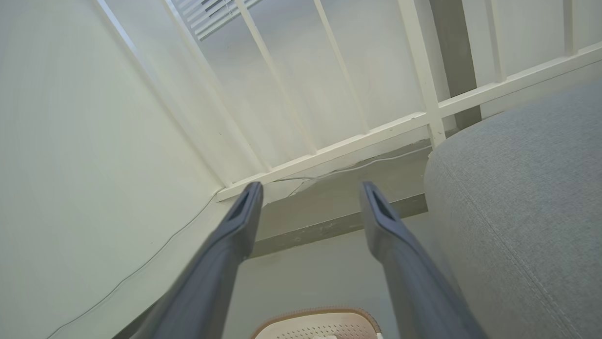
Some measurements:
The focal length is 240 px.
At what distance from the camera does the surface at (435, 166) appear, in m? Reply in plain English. The distance from the camera to the surface at (435, 166) is 0.416 metres.
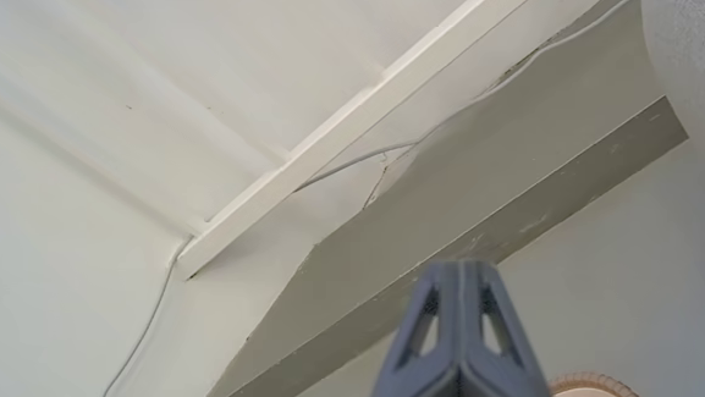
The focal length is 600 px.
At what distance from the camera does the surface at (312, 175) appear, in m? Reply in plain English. The distance from the camera to the surface at (312, 175) is 0.891 metres.
